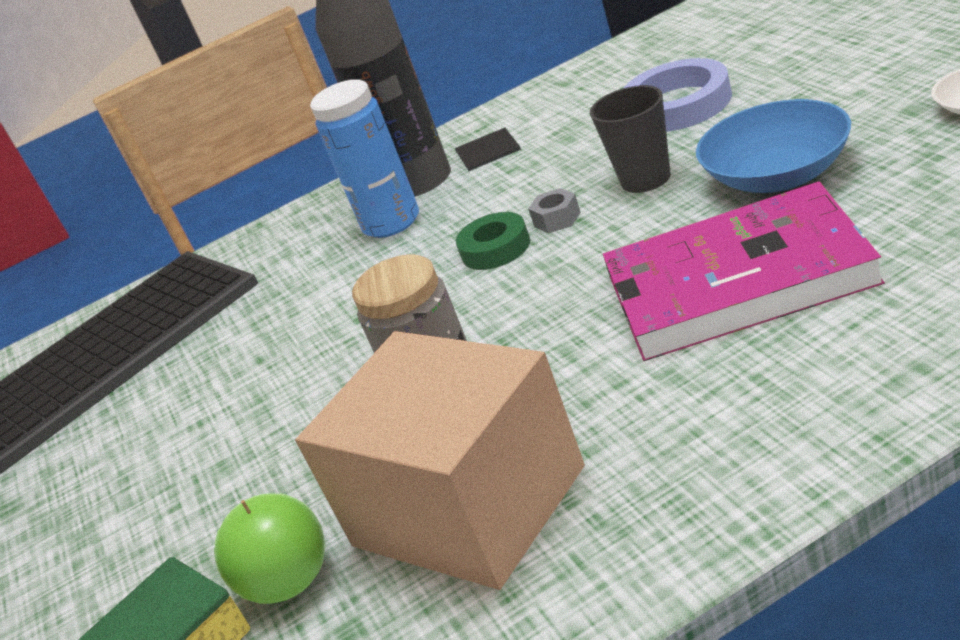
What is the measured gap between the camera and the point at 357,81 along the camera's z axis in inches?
41.88

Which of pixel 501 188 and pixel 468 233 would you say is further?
pixel 501 188

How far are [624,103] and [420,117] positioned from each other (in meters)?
0.21

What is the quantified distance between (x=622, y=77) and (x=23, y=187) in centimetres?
303.6

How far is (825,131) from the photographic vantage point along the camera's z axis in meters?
0.98

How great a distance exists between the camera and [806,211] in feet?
2.88

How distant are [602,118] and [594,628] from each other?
1.719ft

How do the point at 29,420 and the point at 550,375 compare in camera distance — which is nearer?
the point at 550,375

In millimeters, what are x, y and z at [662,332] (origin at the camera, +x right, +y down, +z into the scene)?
(132, 9, 819)

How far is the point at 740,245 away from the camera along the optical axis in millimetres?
868

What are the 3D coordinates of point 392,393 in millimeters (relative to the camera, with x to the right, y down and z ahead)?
(-55, 47, 719)

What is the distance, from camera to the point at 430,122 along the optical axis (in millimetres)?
1149

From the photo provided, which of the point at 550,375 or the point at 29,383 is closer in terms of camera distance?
the point at 550,375

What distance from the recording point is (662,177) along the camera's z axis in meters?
1.02

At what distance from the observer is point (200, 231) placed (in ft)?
11.84

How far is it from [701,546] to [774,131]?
0.47 meters

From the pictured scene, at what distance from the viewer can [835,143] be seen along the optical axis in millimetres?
960
